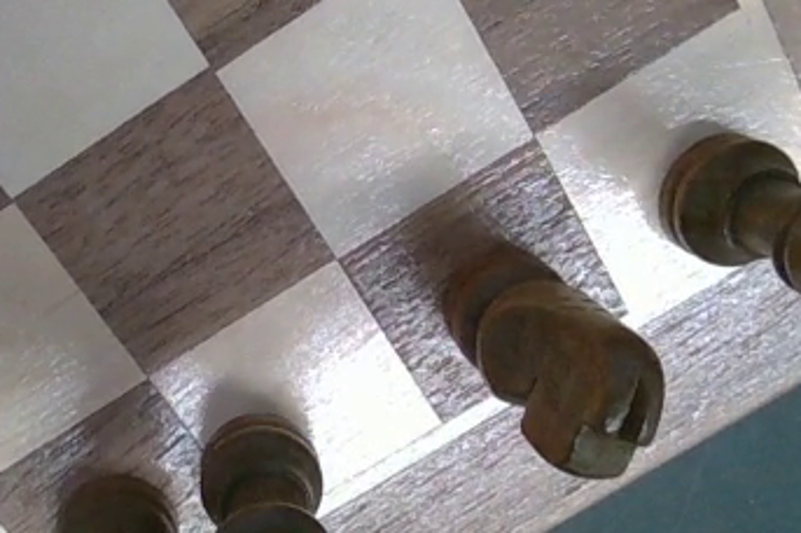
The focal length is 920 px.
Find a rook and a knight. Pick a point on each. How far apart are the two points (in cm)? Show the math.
Rook: pixel (799, 225), depth ~ 9.8 cm
Knight: pixel (552, 368), depth ~ 9.9 cm
Difference across the image ~ 3.1 cm
Depth difference = 9.9 - 9.8 = 0.1 cm
Straight-line distance = sqrt(difference across the image**2 + depth difference**2) = sqrt(3.1**2 + 0.1**2) = 3.1 cm
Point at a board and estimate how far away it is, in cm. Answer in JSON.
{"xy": [40, 24], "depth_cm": 11.1}
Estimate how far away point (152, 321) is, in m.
0.124
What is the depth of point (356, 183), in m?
0.120
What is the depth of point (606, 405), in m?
0.092
